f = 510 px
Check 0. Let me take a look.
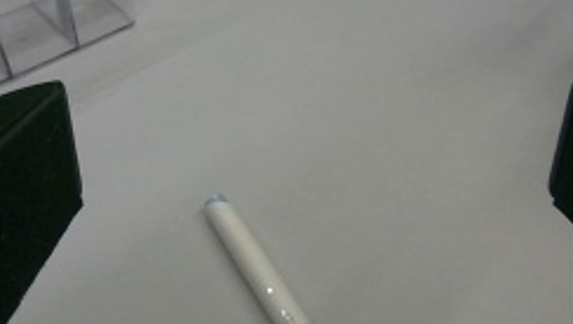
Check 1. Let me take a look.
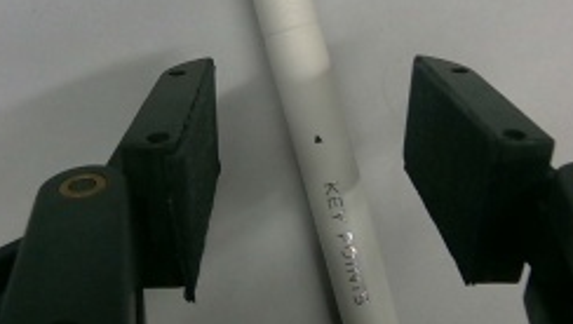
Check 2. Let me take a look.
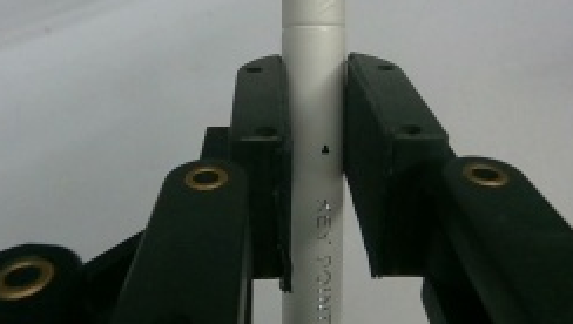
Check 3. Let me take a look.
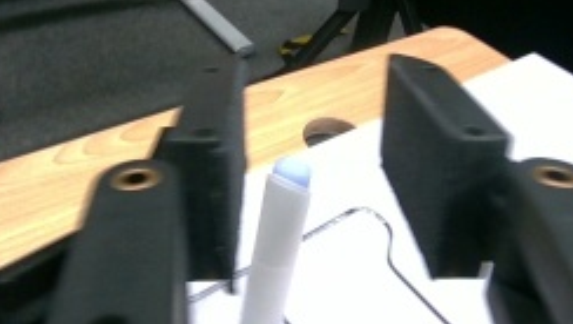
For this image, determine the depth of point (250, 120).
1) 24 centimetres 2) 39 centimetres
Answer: 2
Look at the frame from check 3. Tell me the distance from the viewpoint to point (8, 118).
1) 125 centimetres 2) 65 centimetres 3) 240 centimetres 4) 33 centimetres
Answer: 1
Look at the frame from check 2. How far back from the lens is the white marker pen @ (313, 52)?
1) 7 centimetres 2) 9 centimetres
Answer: 2
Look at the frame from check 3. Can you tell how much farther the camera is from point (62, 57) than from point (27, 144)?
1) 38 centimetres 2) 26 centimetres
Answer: 2
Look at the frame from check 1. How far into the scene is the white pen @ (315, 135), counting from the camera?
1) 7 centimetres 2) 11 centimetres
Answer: 2
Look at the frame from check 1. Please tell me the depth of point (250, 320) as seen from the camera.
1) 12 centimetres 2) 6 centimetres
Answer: 1
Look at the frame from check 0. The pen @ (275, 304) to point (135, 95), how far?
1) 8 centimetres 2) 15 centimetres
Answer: 2
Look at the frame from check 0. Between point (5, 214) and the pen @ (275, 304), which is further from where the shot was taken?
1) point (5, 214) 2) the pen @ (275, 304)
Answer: 2
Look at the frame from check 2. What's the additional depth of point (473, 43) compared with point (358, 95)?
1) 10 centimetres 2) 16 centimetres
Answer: 2
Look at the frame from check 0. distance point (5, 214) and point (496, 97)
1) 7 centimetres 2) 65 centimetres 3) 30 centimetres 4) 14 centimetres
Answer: 3
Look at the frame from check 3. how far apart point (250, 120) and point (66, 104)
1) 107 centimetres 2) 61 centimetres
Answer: 1
